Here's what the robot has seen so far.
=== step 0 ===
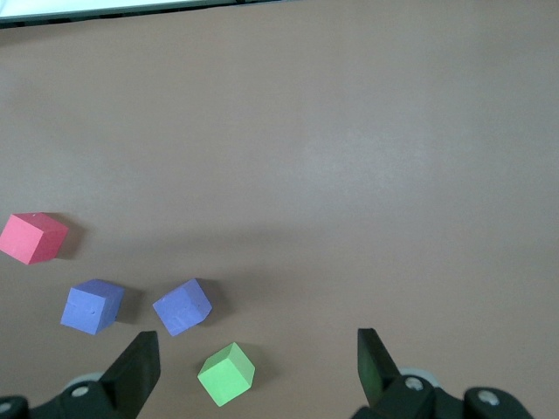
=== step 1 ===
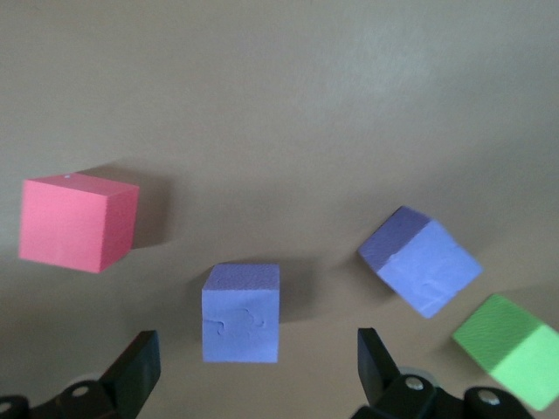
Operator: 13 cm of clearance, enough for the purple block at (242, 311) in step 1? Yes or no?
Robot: Yes.
